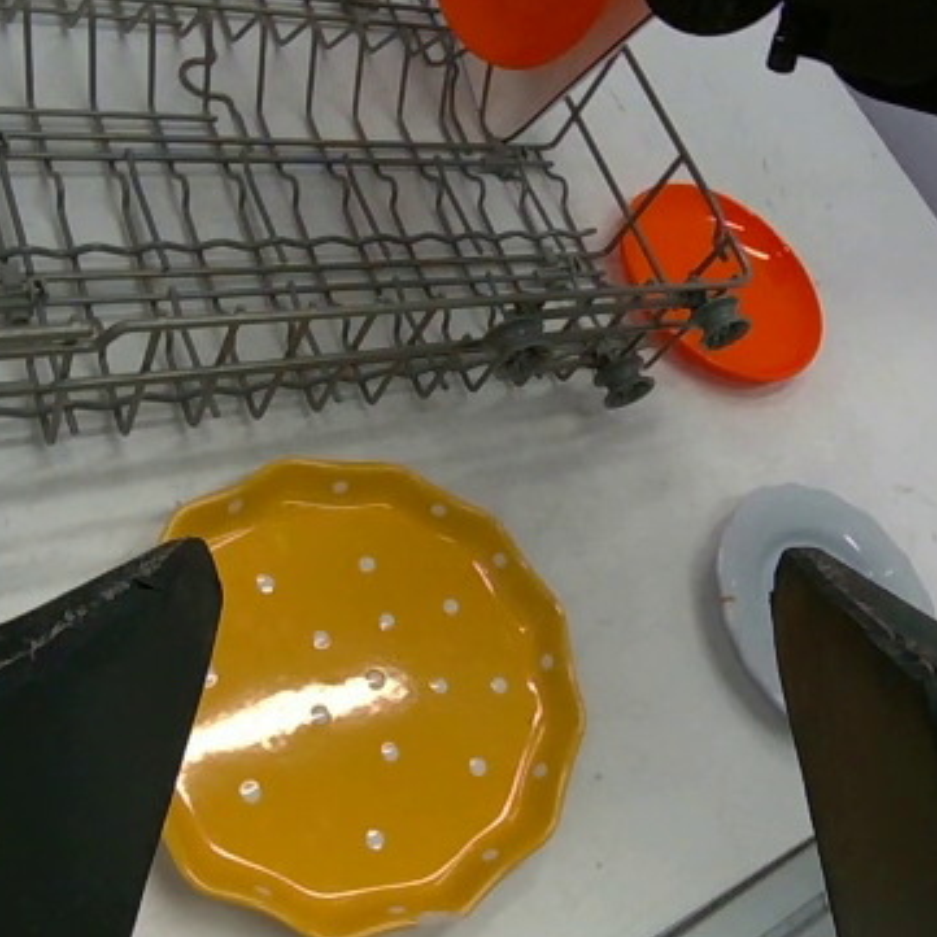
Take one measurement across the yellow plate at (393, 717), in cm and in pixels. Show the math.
True span: about 19.0 cm
Opposite edges: (372, 465), (376, 932)
Span in pixels = sqrt((376 - 372)^2 + (932 - 465)^2) = 467 px
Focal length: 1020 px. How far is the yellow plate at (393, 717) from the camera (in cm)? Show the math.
Distance from the camera = focal length * true span / span in pixels = 1020 * 19.0 / 467 = 41.5 cm
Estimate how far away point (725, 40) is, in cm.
82.3
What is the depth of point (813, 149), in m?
0.80
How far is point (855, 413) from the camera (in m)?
0.66
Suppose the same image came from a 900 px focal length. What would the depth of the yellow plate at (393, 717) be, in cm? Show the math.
Distance from the camera = focal length * true span / span in pixels = 900 * 19.0 / 467 = 36.6 cm
